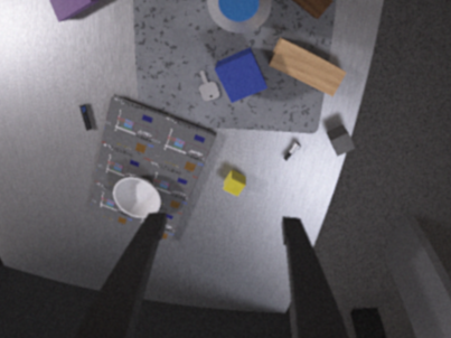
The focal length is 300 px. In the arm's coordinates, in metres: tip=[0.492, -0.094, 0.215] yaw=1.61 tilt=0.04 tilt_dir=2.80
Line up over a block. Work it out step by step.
Block: pixel (241, 75)
Going straight down, the gripper lands at: (235, 85)
Gap right in the image ≈ 0.008 m
Gap up in the image ≈ 0.014 m
Image right, in the arm's axes = (cos(yaw), sin(yaw)) = (cos(1.61), sin(1.61)) = (-0.039, 0.999)
Image up, in the arm's axes = (-sin(yaw), cos(yaw)) = (-0.999, -0.039)
Move = gap right × image right + gap up × image up = 0.008 × (-0.039, 0.999) + 0.014 × (-0.999, -0.039) = (-0.014, 0.007) m
New position = tip + move = (0.492, -0.094) + (-0.014, 0.007) = (0.478, -0.087) m
Length of the move = √((-0.014)² + 0.007²) = 0.016 m
Lined up before the move (within 0.02 m)? 0.016 < 0.02, so yes
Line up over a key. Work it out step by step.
Key: pixel (208, 88)
Going straight down, the gripper lands at: (235, 85)
Gap right in the image ≈ -0.039 m
Gap up in the image ≈ -0.017 m
Image right, in the arm's axes = (cos(yaw), sin(yaw)) = (cos(1.61), sin(1.61)) = (-0.039, 0.999)
Image up, in the arm's axes = (-sin(yaw), cos(yaw)) = (-0.999, -0.039)
Move = gap right × image right + gap up × image up = -0.039 × (-0.039, 0.999) + (-0.017) × (-0.999, -0.039) = (0.019, -0.038) m
New position = tip + move = (0.492, -0.094) + (0.019, -0.038) = (0.511, -0.132) m
Length of the move = √(0.019² + (-0.038)²) = 0.042 m
Lined up before the move (within 0.02 m)? 0.042 ≥ 0.02, so no
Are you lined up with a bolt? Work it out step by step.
Bolt: pixel (292, 150)
Going straight down, the gripper lands at: (235, 85)
Gap right in the image ≈ 0.088 m
Gap up in the image ≈ -0.110 m
Image right, in the arm's axes = (cos(yaw), sin(yaw)) = (cos(1.61), sin(1.61)) = (-0.039, 0.999)
Image up, in the arm's axes = (-sin(yaw), cos(yaw)) = (-0.999, -0.039)
Move = gap right × image right + gap up × image up = 0.088 × (-0.039, 0.999) + (-0.110) × (-0.999, -0.039) = (0.106, 0.092) m
New position = tip + move = (0.492, -0.094) + (0.106, 0.092) = (0.598, -0.002) m
Length of the move = √(0.106² + 0.092²) = 0.140 m
Lined up (within 0.02 m)? 0.140 ≥ 0.02, so no
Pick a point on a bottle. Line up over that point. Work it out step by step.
Bottle: pixel (240, 2)
Going straight down, the gripper lands at: (235, 85)
Gap right in the image ≈ 0.006 m
Gap up in the image ≈ 0.103 m
Image right, in the arm's axes = (cos(yaw), sin(yaw)) = (cos(1.61), sin(1.61)) = (-0.039, 0.999)
Image up, in the arm's axes = (-sin(yaw), cos(yaw)) = (-0.999, -0.039)
Move = gap right × image right + gap up × image up = 0.006 × (-0.039, 0.999) + 0.103 × (-0.999, -0.039) = (-0.103, 0.002) m
New position = tip + move = (0.492, -0.094) + (-0.103, 0.002) = (0.389, -0.092) m
Length of the move = √((-0.103)² + 0.002²) = 0.103 m
Lined up before the move (within 0.02 m)? 0.103 ≥ 0.02, so no
